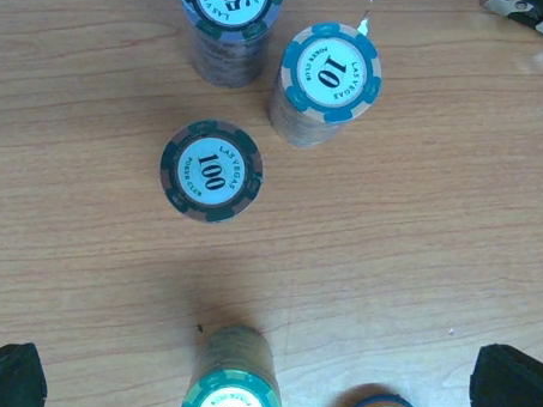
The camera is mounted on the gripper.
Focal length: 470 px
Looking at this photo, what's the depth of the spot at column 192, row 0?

approximately 17.9 cm

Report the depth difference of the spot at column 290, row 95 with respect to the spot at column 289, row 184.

approximately -6.8 cm

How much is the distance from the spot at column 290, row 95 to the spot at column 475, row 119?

approximately 13.1 cm

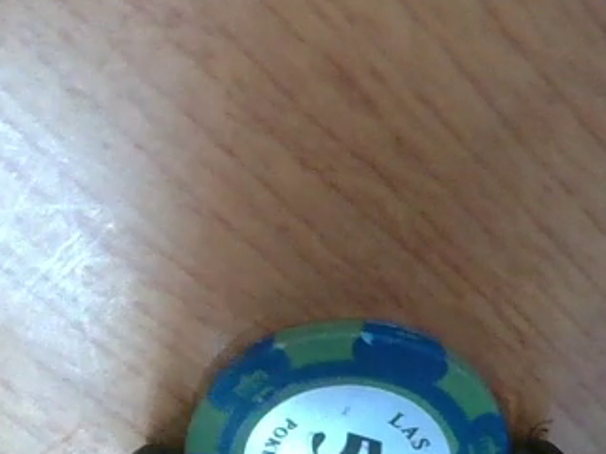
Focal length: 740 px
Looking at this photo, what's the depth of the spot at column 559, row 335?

approximately 8.5 cm

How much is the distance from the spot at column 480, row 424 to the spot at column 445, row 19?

approximately 4.7 cm

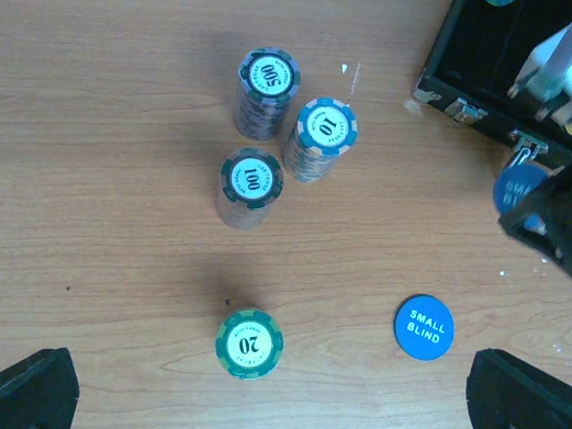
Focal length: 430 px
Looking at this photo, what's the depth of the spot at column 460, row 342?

approximately 34.1 cm

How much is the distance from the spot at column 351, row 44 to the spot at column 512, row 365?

approximately 33.9 cm

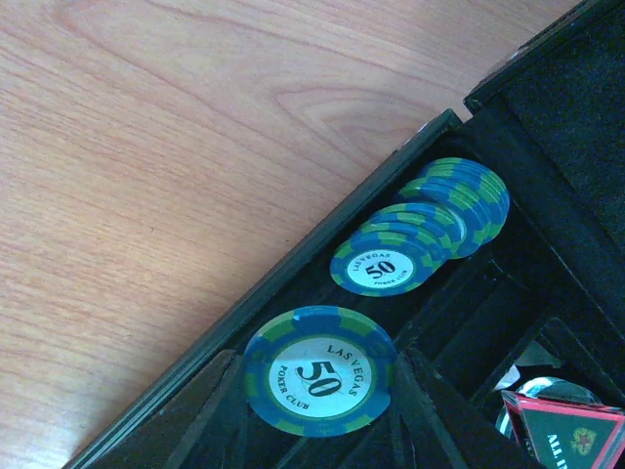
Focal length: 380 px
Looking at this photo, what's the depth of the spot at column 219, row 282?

approximately 15.9 cm

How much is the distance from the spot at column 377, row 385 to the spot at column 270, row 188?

approximately 9.9 cm

